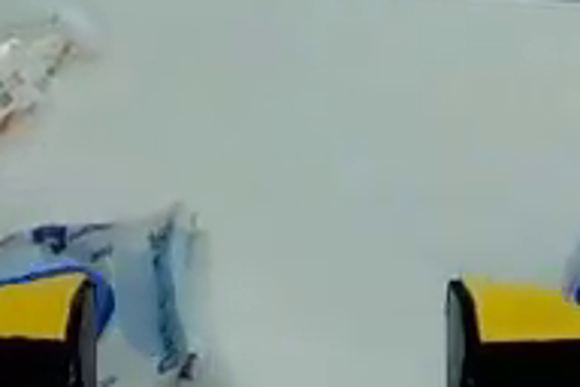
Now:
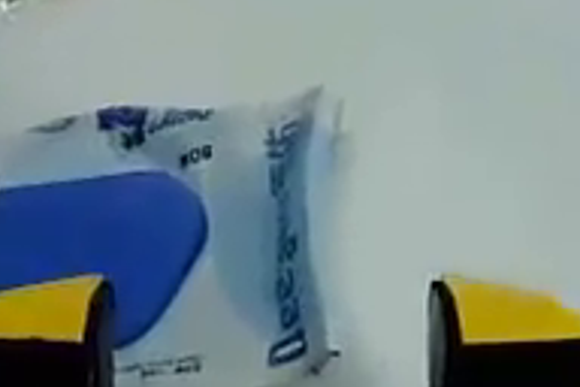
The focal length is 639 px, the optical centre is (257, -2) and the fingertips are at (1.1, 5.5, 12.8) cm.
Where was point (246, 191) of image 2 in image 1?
[136, 274]
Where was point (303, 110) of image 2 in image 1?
[169, 217]
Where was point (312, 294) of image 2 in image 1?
[180, 329]
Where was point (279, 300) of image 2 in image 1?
[161, 335]
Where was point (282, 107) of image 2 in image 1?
[156, 216]
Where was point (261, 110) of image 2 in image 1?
[144, 220]
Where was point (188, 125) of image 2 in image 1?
[95, 234]
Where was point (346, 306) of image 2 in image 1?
[207, 340]
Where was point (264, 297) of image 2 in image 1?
[151, 335]
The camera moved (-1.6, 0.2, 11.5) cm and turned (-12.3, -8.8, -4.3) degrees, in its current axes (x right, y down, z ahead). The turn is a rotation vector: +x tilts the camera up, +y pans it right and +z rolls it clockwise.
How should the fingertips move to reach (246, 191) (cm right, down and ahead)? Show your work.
Same point in image 1: (136, 274)
Lens distortion: too large to triangulate
Estimated depth ~ 21.2 cm
Right of the camera ~ -0.4 cm
Down from the camera ~ 6.6 cm
Offset = (right, down, depth) - fingertips = (-0.4, 6.6, 21.2) - (1.1, 5.5, 12.8) = (-1.5, 1.1, 8.4) cm
Is that point where the fingertips would close? no
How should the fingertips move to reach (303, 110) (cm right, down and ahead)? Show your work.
Same point in image 1: (169, 217)
Lens distortion: too large to triangulate
Estimated depth ~ 22.2 cm
Right of the camera = (x - centre x) * depth / focal length = (303 - 257) * 22.2 / 639 = 1.6 cm
Down from the camera = (y - centre y) * depth / focal length = (110 - (-2)) * 22.2 / 639 = 3.9 cm
Offset = (right, down, depth) - fingertips = (1.6, 3.9, 22.2) - (1.1, 5.5, 12.8) = (0.5, -1.6, 9.4) cm
Is that point where the fingertips would close? no
